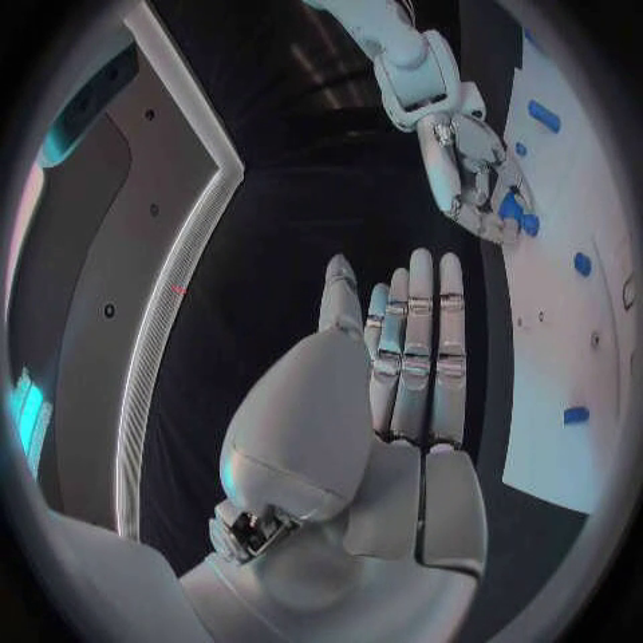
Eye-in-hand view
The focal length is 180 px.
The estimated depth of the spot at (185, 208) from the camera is 103.6 centimeters.
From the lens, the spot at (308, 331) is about 73.2 centimeters away.
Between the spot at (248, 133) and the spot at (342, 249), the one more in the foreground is the spot at (342, 249).
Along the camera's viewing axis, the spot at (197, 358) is 86.0 centimeters out.
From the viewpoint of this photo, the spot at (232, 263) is 100.6 centimeters away.
